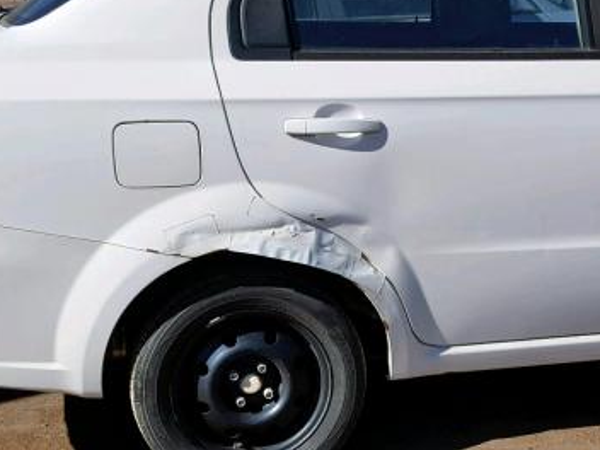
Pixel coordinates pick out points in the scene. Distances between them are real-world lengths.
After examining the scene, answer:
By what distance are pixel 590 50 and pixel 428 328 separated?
3.15 feet

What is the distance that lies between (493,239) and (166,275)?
0.95 meters

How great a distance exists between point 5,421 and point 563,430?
1973 mm

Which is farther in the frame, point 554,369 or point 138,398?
point 554,369

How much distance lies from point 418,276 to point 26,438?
5.17 feet

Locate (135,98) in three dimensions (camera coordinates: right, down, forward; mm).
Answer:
(-446, -345, 3395)

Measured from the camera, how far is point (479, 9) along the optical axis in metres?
3.74

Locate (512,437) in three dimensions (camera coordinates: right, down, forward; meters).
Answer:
(0.72, 0.72, 4.14)

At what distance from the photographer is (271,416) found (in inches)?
147

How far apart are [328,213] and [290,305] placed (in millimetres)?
306

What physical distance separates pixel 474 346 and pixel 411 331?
0.72 ft

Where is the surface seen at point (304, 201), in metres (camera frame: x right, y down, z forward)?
(0.01, -0.06, 3.47)

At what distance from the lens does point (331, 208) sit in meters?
3.49

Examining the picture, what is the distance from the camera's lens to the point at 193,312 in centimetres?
354

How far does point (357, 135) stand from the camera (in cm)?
346

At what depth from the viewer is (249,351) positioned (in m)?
3.66

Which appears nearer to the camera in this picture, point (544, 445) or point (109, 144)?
point (109, 144)

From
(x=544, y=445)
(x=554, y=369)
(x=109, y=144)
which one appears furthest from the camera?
(x=554, y=369)

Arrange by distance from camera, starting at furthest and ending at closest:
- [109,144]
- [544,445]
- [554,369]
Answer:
[554,369], [544,445], [109,144]

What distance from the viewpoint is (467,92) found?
3.52 metres

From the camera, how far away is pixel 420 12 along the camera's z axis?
376 cm

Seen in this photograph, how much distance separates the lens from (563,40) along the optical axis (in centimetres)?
370

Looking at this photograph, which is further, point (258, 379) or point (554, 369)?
point (554, 369)
